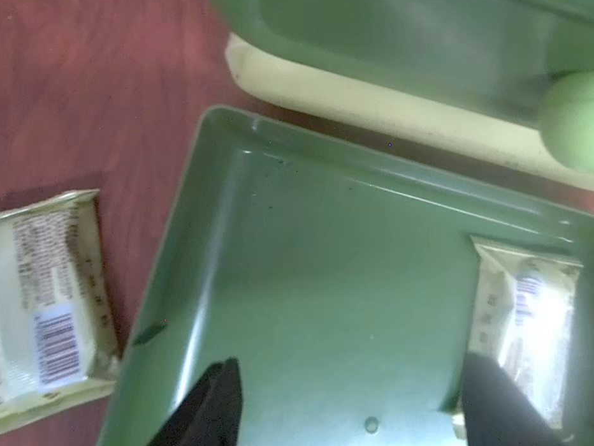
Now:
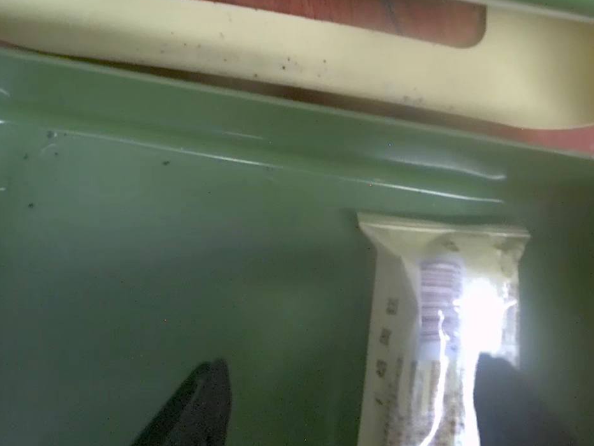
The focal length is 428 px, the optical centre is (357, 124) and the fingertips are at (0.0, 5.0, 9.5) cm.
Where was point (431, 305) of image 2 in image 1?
[520, 303]
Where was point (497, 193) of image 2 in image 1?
[564, 234]
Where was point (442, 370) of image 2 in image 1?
[523, 344]
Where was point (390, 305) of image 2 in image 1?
[490, 299]
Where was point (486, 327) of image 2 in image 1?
[552, 321]
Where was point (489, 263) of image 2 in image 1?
[558, 281]
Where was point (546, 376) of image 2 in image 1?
[586, 357]
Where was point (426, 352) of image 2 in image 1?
[515, 332]
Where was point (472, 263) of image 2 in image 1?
[547, 279]
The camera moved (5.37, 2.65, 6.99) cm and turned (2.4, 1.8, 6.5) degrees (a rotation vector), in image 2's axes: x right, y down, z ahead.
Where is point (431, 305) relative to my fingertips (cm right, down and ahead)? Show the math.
Match in image 1: (520, 303)
Lens distortion: small
With the camera's turn undone = (520, 303) rotated by (-2.4, -1.8, -6.5) degrees = (528, 303)
Parallax in x = 528 - 431 = 97 px
Pixels from centre = 528 - 357 = 171 px
Depth = (focal length * move right - pixels from centre * move ahead) / parallax = (428 * 5.37 - 171 * 6.99) / 97 = (2298.36 - 1195.29) / 97 = 1103.07 / 97 = 11.4 cm
Right of the camera ~ 2.0 cm
Down from the camera ~ 4.5 cm
From the fingertips = (right, down, depth) - fingertips = (2.0, 4.5, 11.4) - (0.0, 5.0, 9.5) = (2.0, -0.5, 1.9) cm
Between the fingers? no
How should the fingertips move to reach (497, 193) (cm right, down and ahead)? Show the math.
Match in image 1: (564, 234)
Lens distortion: small
With the camera's turn undone = (564, 234) rotated by (-2.4, -1.8, -6.5) degrees = (562, 228)
Parallax in x = 562 - 497 = 65 px
Pixels from centre = 562 - 357 = 205 px
Depth = (focal length * move right - pixels from centre * move ahead) / parallax = (428 * 5.37 - 205 * 6.99) / 65 = (2298.36 - 1432.95) / 65 = 865.41 / 65 = 13.3 cm
Right of the camera ~ 4.4 cm
Down from the camera ~ 2.0 cm
From the fingertips = (right, down, depth) - fingertips = (4.4, 2.0, 13.3) - (0.0, 5.0, 9.5) = (4.4, -3.0, 3.8) cm
Between the fingers? no
